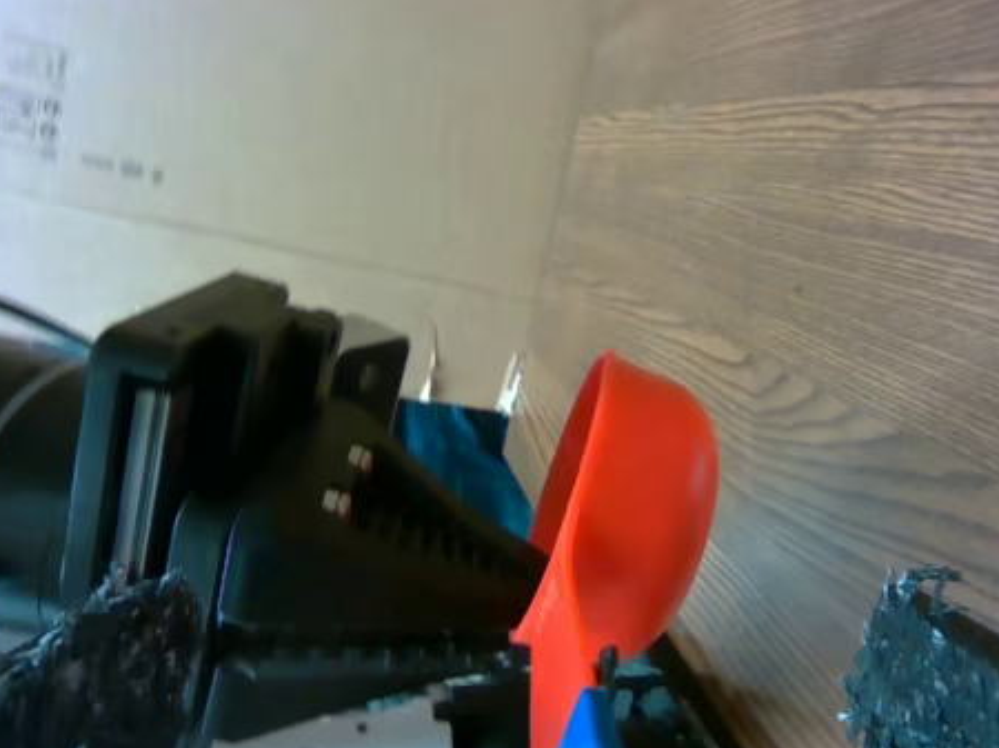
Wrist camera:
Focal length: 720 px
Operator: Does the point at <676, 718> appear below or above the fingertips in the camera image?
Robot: below
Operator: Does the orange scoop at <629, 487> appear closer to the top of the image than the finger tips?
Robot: yes
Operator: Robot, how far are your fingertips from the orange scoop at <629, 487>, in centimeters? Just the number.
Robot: 4
